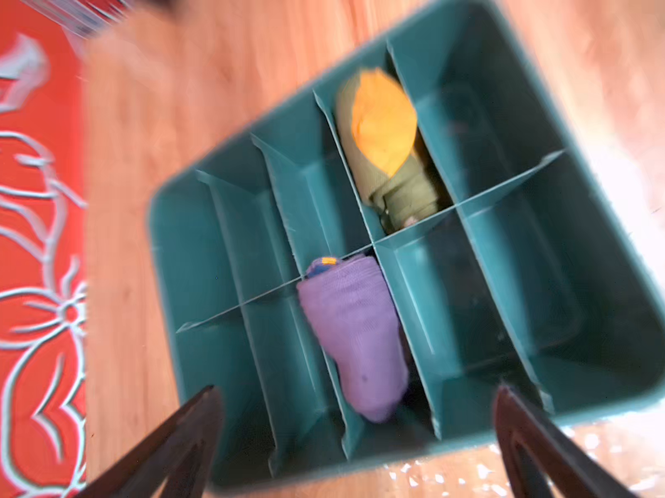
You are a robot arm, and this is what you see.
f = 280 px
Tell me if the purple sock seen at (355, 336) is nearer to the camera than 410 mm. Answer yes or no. Yes
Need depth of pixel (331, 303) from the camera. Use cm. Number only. 17.7
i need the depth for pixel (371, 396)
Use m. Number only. 0.172
